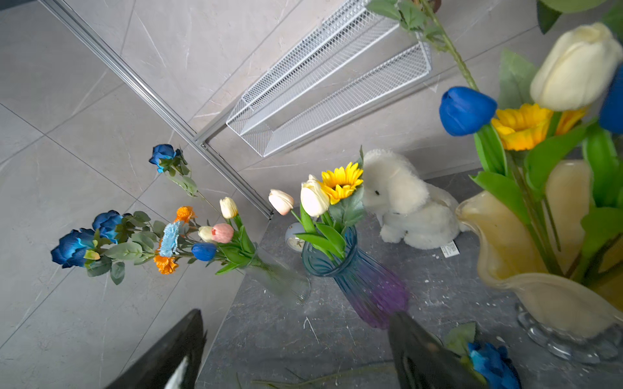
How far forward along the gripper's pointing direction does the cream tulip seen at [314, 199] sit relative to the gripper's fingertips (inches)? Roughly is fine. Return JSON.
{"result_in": 7}

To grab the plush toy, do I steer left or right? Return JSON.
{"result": "right"}

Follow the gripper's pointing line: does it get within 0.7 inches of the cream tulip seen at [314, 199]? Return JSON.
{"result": false}

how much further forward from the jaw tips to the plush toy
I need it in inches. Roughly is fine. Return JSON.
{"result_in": 10}

